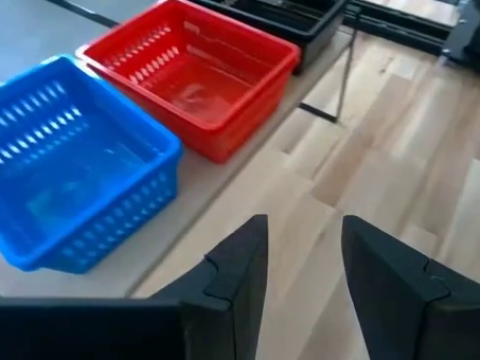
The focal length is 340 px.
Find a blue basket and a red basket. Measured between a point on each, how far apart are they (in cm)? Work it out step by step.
Blue basket: pixel (59, 158), depth ≈ 29.4 cm
Red basket: pixel (198, 67), depth ≈ 36.7 cm
Gap across the image ≈ 14.4 cm
Depth gap = 36.7 - 29.4 = 7.3 cm
Total distance = √(gap across the image² + depth gap²) = √(14.4² + 7.3²) = 16.1 cm
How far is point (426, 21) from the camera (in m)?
0.65
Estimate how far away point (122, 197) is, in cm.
20.8
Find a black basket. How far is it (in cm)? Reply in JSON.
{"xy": [295, 9], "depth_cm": 41.4}
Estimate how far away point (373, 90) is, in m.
0.57
